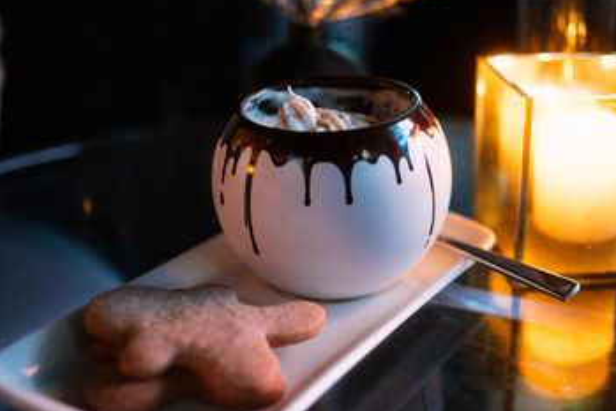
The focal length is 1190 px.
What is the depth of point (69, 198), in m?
0.63
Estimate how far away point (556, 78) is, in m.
0.57
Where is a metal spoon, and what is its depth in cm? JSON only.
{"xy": [518, 270], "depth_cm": 49.3}
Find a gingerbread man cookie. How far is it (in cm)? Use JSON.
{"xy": [202, 337], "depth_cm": 42.0}
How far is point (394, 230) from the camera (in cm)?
45.3
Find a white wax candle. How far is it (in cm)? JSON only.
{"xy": [581, 173], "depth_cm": 51.0}
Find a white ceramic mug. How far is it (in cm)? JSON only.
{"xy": [334, 189], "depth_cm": 44.0}
